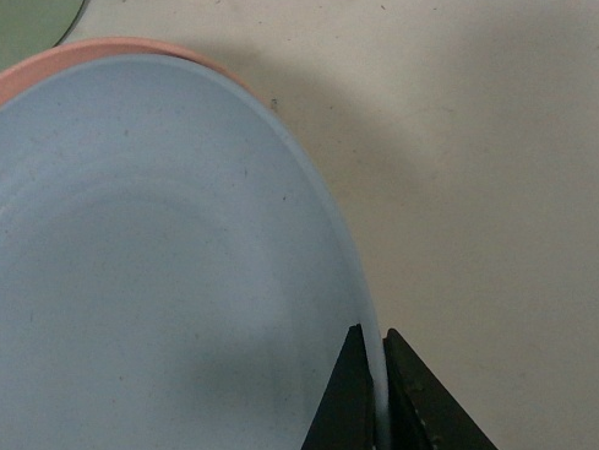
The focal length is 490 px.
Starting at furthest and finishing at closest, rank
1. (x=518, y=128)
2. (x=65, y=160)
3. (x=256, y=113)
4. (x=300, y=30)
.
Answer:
(x=300, y=30), (x=65, y=160), (x=518, y=128), (x=256, y=113)

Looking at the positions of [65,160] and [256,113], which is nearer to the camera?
[256,113]

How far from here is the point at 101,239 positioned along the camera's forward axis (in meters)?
0.163

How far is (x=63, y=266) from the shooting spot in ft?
0.552

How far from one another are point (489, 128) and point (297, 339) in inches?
3.54

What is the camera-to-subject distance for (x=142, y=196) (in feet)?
0.521

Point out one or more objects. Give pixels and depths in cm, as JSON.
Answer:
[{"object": "pink plate", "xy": [105, 48], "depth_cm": 17.4}]

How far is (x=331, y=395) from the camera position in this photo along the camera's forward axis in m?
0.078

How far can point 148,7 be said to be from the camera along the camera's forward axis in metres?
0.237

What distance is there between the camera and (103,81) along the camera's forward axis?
15.9cm

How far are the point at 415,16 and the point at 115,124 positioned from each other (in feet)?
0.363

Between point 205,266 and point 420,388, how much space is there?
80mm

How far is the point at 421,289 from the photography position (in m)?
0.150

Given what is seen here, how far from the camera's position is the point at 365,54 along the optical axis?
0.585 ft

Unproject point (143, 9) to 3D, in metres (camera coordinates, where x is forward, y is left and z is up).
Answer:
(0.238, 0.075, 0.105)

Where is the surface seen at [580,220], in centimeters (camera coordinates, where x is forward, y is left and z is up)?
(13.6, -8.0, 0.1)

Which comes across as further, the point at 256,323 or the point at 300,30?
the point at 300,30

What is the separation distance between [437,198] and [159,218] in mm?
88
